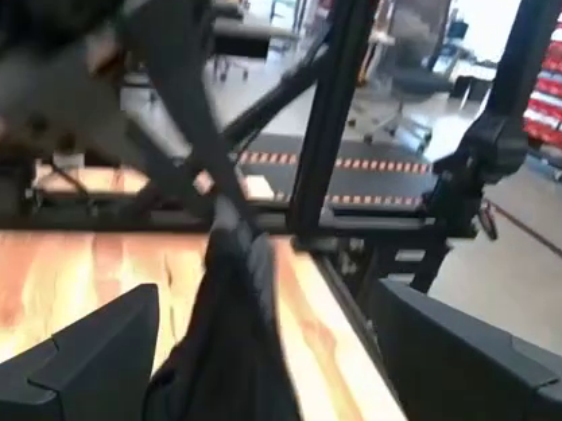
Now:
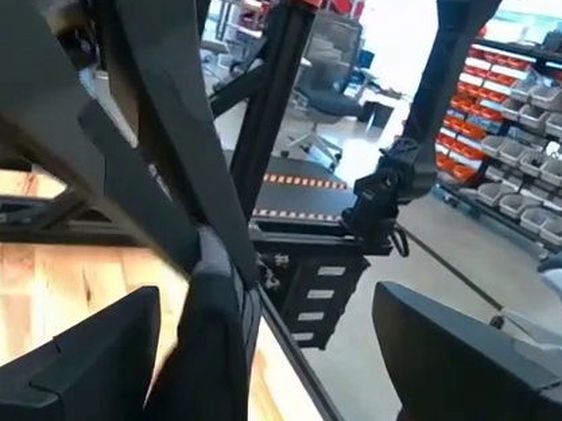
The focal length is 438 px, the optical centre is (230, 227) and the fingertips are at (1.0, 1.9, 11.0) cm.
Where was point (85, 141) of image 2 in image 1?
[134, 152]
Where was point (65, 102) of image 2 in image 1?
[114, 123]
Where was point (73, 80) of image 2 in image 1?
[115, 108]
